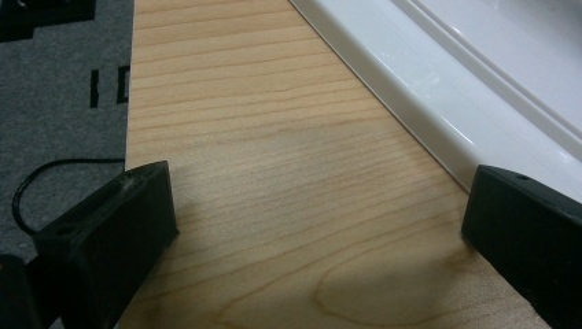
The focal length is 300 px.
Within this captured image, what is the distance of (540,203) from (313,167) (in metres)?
0.06

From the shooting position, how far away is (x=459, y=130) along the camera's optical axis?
10.5 cm

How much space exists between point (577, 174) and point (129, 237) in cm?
13.9

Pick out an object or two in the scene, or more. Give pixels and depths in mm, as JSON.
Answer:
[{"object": "lid", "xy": [481, 82], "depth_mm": 120}]

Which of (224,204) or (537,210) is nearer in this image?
(537,210)

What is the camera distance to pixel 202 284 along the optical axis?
9.2cm

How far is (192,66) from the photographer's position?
127mm

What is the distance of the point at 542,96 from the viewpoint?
0.12m

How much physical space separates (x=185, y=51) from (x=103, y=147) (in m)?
0.88

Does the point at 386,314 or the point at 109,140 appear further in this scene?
the point at 109,140

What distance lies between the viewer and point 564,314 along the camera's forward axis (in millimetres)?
61

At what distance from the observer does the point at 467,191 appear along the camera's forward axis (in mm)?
105

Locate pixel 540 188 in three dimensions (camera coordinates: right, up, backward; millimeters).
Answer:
(57, -5, -68)

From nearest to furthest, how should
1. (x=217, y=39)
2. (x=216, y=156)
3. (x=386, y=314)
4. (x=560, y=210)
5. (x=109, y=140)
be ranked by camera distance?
(x=560, y=210) → (x=386, y=314) → (x=216, y=156) → (x=217, y=39) → (x=109, y=140)

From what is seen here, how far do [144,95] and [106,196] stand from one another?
68 mm

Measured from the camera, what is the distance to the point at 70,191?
804mm

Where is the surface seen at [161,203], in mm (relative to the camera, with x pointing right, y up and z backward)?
(-34, -10, -78)

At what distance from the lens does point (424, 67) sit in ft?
0.38
